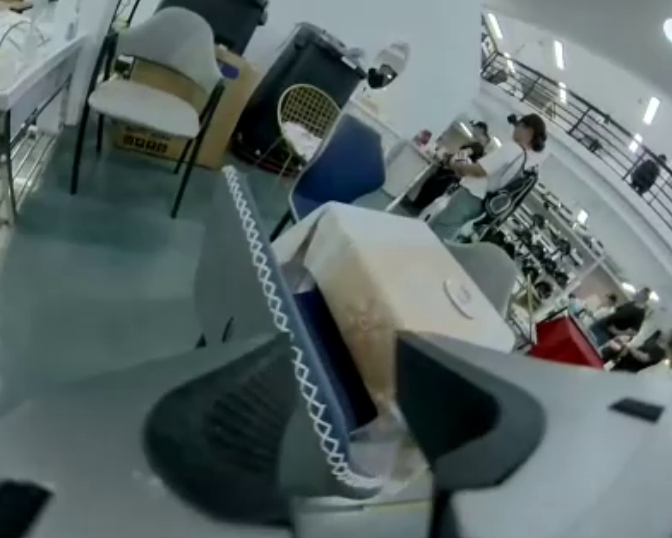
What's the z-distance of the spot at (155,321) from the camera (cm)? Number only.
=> 82.4
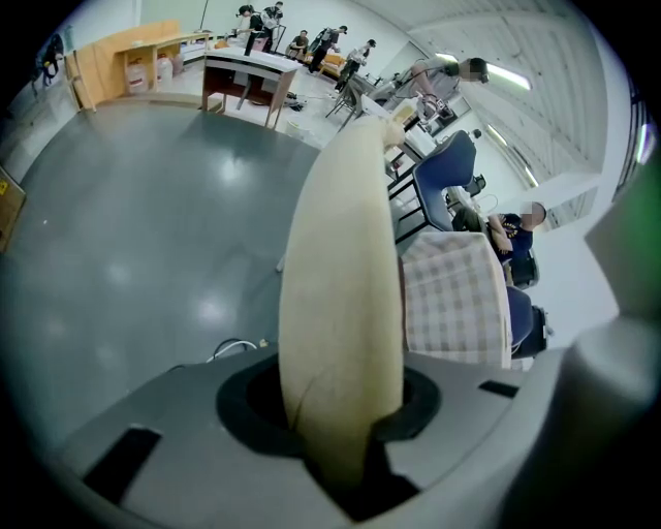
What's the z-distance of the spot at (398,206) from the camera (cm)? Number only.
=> 140.3
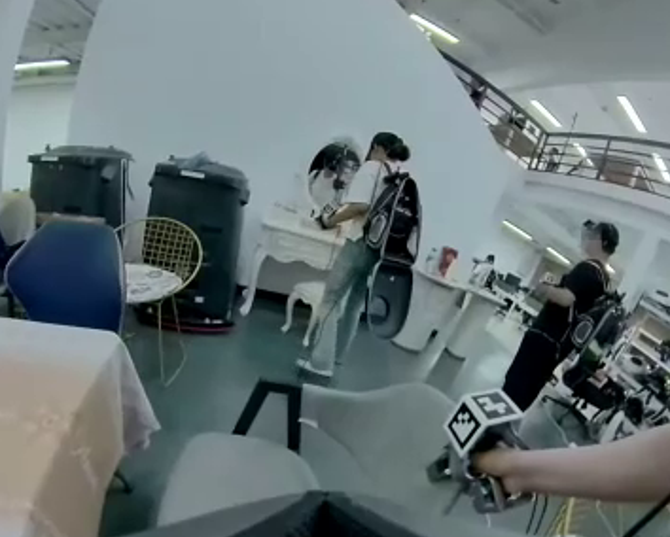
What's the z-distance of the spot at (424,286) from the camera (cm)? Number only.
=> 250.8
